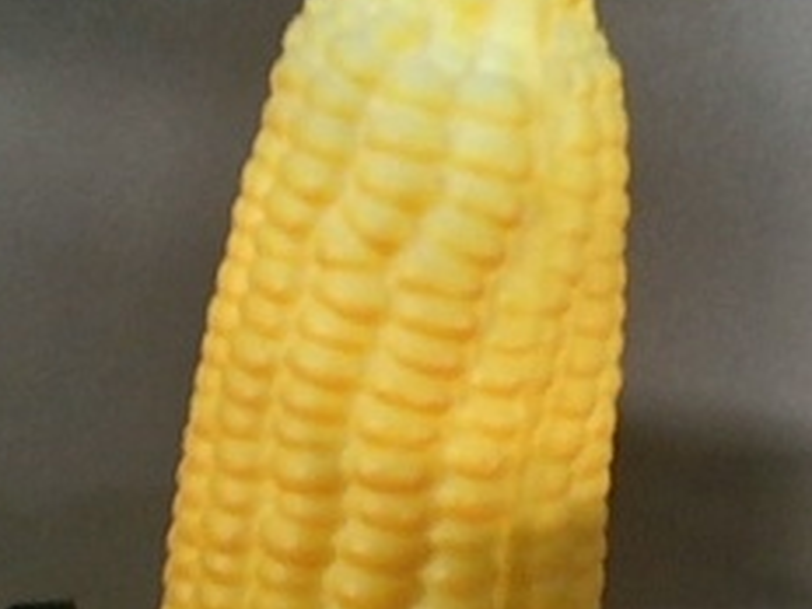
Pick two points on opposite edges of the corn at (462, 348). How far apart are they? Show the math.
True size ≈ 3.9 cm
Edges: (208, 322), (619, 365)
Size in the image = √((619 − 208)² + (365 − 322)²) = 413 px
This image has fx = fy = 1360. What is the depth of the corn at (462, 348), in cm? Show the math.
Distance = focal length × true size / size in the image = 1360 × 3.9 / 413 = 12.8 cm
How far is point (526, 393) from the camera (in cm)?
12.1
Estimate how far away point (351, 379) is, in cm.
11.9
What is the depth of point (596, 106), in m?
0.124
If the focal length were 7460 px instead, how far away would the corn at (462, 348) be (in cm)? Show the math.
Distance = focal length × true size / size in the image = 7460 × 3.9 / 413 = 70.4 cm
